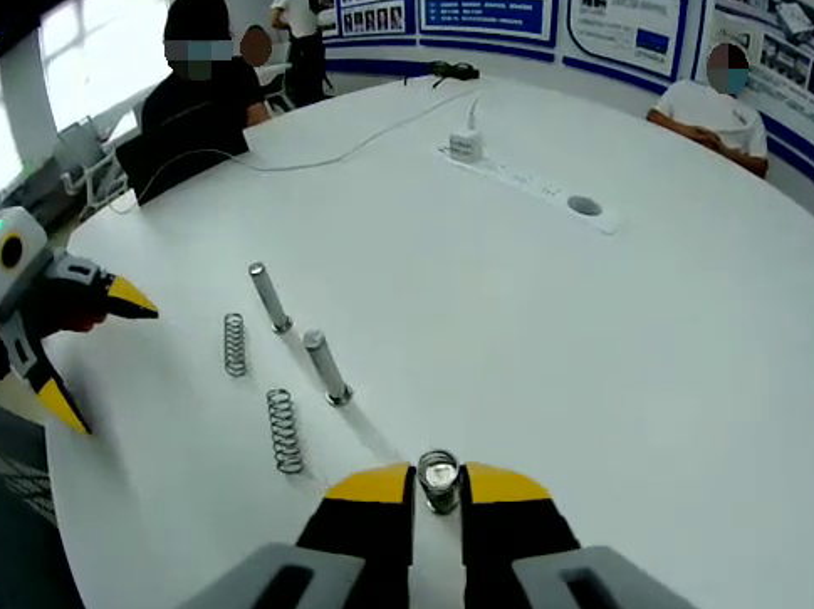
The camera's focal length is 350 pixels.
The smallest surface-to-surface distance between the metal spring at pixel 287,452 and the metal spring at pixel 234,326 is 3 centimetres.
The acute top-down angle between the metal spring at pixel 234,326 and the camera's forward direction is 14 deg.
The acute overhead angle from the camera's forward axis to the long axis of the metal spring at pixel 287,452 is 14 deg.
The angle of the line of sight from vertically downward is 44 deg.
